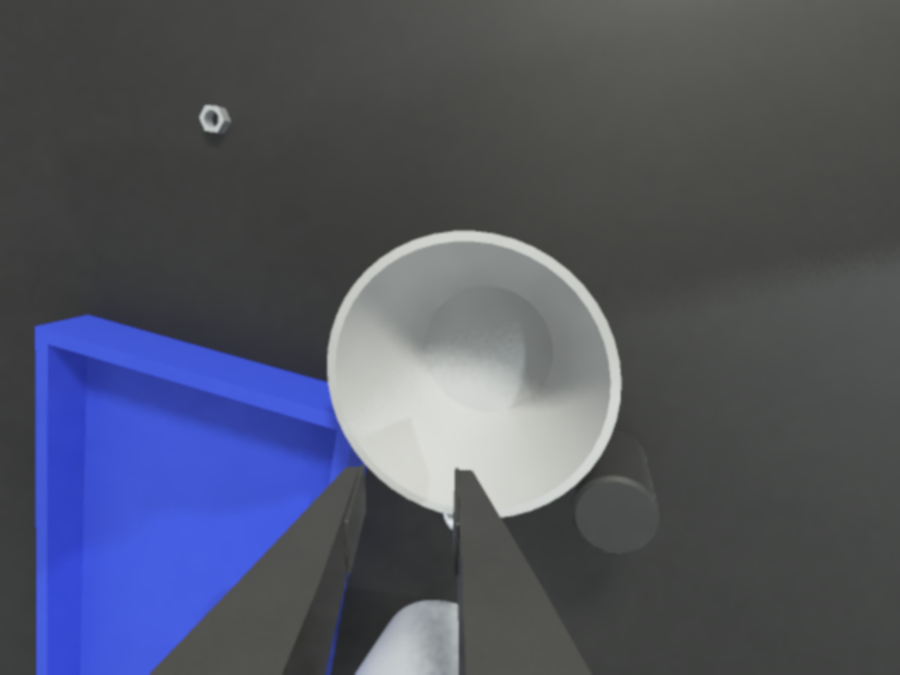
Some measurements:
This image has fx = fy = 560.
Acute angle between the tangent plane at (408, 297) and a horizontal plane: 65°
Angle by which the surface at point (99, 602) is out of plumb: 90°
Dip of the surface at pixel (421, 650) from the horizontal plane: 83°
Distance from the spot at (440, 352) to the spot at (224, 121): 126 mm
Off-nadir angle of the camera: 19°
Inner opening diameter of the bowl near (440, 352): 88 mm
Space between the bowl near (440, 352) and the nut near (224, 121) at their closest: 102 mm
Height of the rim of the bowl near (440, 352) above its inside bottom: 41 mm
